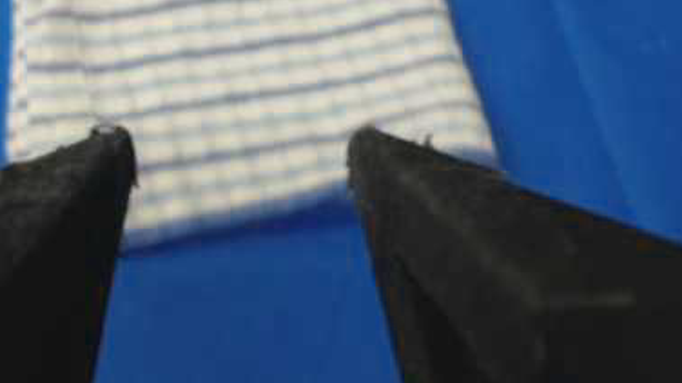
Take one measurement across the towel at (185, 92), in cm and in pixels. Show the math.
Actual span ~ 18.3 cm
Endpoints: (8, 105), (468, 73)
Span in the image = sqrt((468 - 8)**2 + (105 - 73)**2) = 461 px
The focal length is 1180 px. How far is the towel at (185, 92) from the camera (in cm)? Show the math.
Distance = focal length * actual span / span in the image = 1180 * 18.3 / 461 = 46.8 cm
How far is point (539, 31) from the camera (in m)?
0.50
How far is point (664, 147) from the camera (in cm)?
46.3
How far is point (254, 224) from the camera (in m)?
0.43
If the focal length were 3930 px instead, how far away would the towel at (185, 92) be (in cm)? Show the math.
Distance = focal length * actual span / span in the image = 3930 * 18.3 / 461 = 156.0 cm
